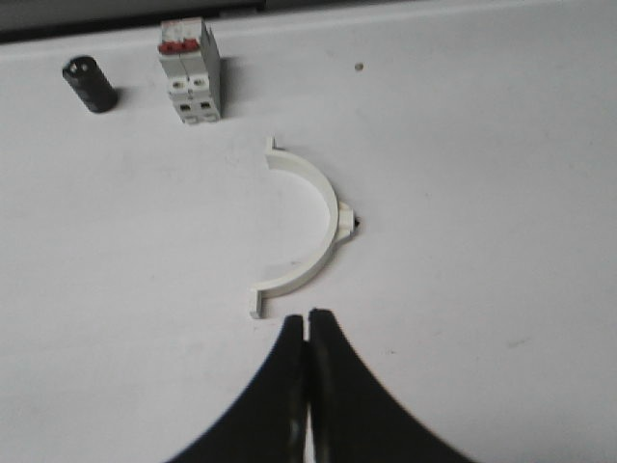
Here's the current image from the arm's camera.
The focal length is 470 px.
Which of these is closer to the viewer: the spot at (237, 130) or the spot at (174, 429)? The spot at (174, 429)
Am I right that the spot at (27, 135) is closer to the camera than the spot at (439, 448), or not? No
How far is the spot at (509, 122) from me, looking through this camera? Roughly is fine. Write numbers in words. Forty centimetres
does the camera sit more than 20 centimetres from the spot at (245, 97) Yes
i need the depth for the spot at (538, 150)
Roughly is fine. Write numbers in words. Thirty-nine centimetres
